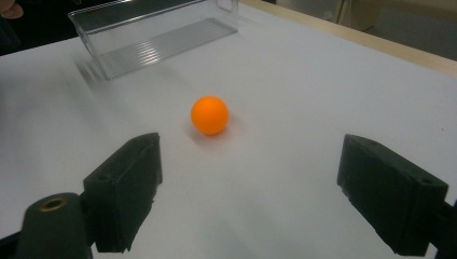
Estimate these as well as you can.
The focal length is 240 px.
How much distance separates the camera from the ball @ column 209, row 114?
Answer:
236 mm
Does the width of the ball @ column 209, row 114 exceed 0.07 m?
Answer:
Nope
